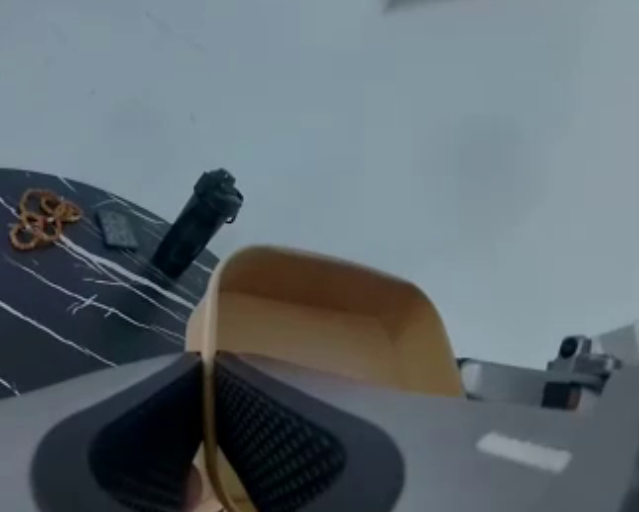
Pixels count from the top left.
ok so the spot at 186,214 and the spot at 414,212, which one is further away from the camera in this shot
the spot at 414,212
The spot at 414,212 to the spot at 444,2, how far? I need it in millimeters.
665 millimetres
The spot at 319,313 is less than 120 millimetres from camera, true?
nope
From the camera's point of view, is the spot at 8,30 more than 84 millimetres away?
yep
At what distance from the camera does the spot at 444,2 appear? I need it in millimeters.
766 millimetres
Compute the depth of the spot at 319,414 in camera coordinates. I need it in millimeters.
76 millimetres
